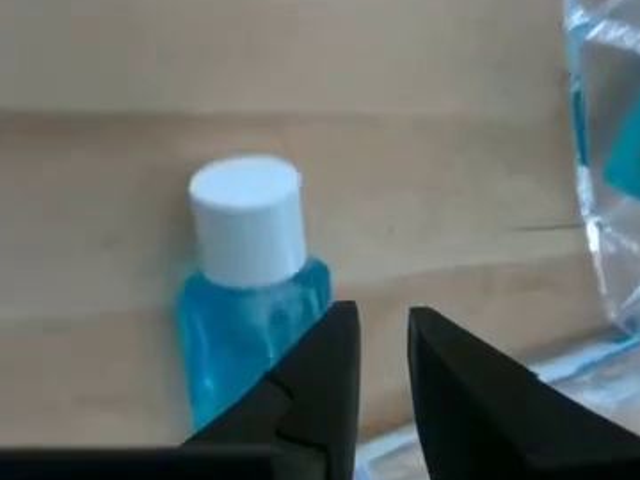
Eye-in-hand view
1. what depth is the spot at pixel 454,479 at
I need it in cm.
7.9 cm
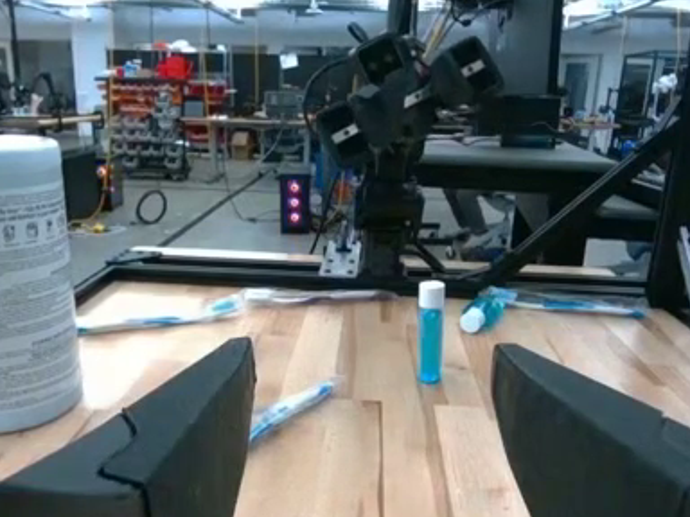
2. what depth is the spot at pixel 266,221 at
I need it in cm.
330.2 cm
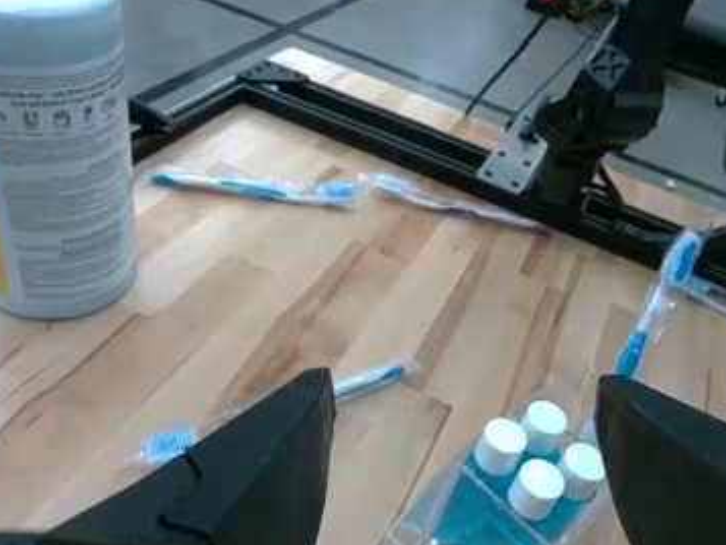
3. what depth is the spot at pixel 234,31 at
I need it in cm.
299.9 cm
